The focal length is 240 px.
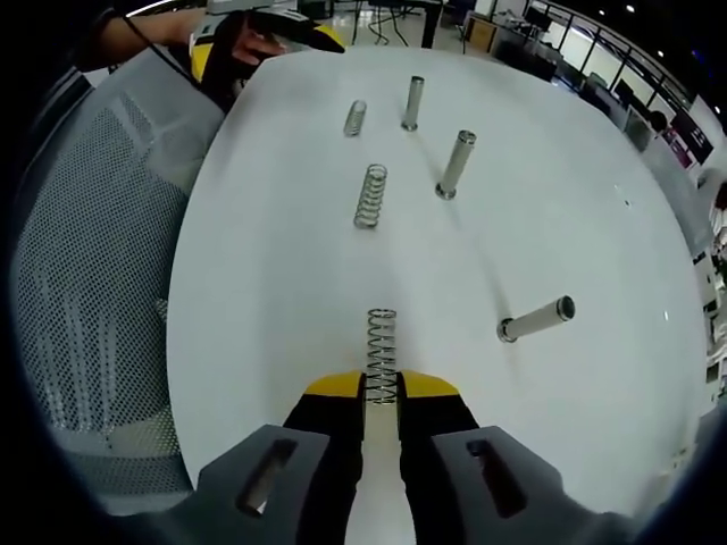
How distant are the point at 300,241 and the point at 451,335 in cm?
11.2

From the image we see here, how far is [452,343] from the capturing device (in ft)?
0.427

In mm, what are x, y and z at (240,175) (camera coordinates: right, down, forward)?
(-118, -82, 179)

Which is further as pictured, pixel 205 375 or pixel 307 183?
pixel 307 183

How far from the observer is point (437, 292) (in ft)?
0.468

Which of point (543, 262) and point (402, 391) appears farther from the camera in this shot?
point (543, 262)

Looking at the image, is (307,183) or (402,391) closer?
(402,391)

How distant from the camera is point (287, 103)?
0.232 m

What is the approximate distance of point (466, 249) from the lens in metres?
0.156

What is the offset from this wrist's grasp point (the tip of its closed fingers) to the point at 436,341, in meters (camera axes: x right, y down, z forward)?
(0.032, -0.020, 0.005)

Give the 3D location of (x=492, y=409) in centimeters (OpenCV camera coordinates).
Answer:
(7.1, 8.5, 11.3)

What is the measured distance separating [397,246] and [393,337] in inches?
2.28

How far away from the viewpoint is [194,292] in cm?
13.5

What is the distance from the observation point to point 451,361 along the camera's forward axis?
0.126 metres

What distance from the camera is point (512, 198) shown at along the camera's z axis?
0.592ft

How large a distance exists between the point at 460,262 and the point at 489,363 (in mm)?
68

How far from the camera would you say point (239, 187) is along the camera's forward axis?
0.173m

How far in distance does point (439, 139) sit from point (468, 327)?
178 millimetres

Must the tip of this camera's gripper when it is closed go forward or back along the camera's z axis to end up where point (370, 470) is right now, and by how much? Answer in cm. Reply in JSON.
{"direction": "back", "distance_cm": 2.8}

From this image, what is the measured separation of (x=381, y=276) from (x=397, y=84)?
0.285 m

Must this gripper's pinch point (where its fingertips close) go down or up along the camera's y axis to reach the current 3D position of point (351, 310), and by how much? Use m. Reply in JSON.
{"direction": "up", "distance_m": 0.037}

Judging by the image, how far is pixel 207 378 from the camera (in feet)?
0.369

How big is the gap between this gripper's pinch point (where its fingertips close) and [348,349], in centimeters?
2.5

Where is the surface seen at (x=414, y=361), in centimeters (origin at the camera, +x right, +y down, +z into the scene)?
(2.3, 5.2, 12.5)

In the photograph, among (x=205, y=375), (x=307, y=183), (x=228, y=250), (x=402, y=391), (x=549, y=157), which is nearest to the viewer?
(x=402, y=391)

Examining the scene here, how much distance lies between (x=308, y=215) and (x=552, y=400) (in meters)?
0.219

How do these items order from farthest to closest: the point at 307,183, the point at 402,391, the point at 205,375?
the point at 307,183 > the point at 205,375 > the point at 402,391
